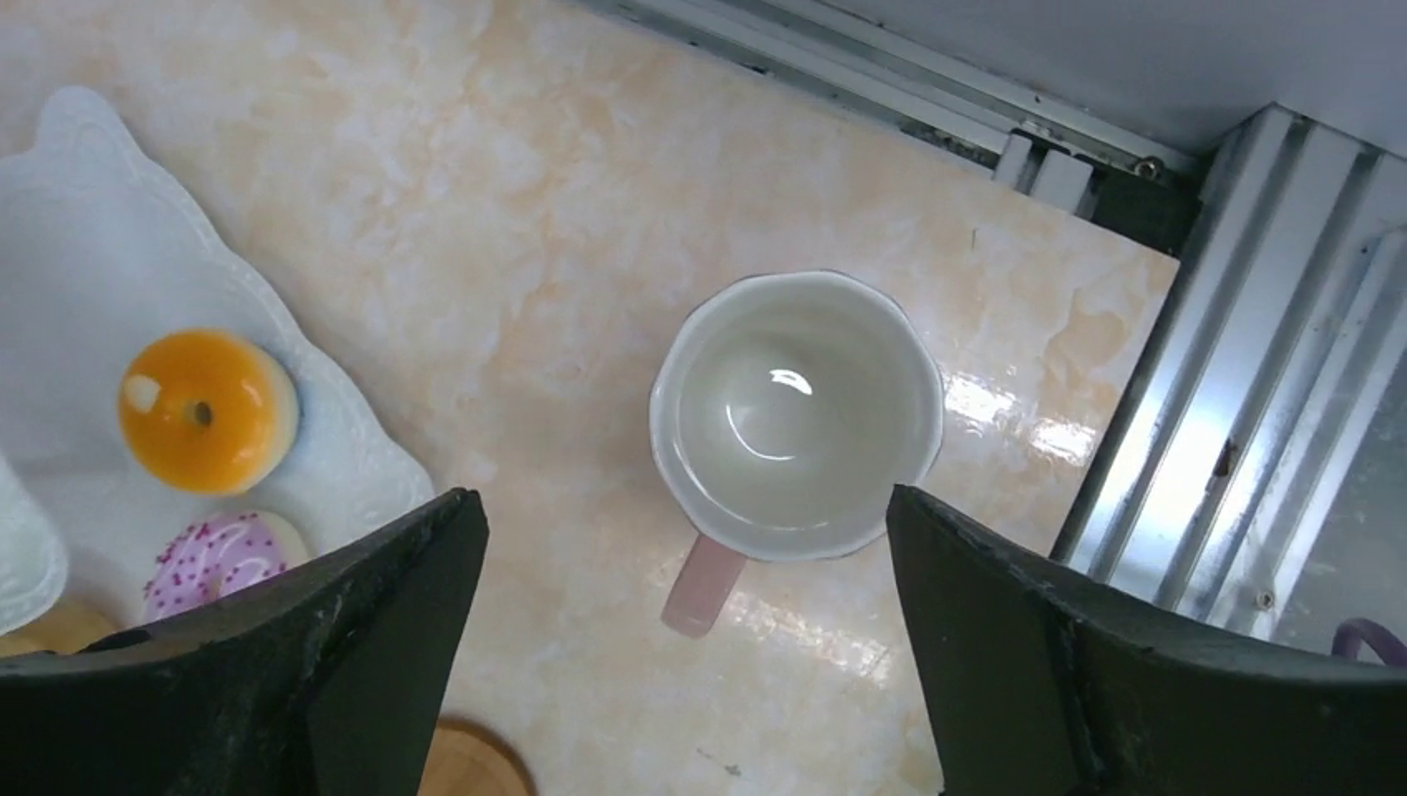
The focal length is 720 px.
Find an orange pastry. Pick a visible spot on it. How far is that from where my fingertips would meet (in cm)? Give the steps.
Where the fingertips would meet: pixel (685, 502), depth: about 14.9 cm
Orange pastry: pixel (208, 398), depth: about 29.5 cm
Ahead = object depth - fingertip depth = 29.5 - 14.9 = 14.6 cm
Right of the fingertips: about -20.2 cm
Down from the fingertips: about -2.2 cm
Straight-line distance = sqrt(ahead^2 + right^2 + down^2) = sqrt(14.6^2 + (-20.2)^2 + (-2.2)^2) = 25.0 cm
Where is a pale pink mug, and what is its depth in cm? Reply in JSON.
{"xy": [798, 385], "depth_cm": 31.7}
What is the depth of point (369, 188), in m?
0.33
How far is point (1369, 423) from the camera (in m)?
0.30
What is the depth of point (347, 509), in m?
0.32
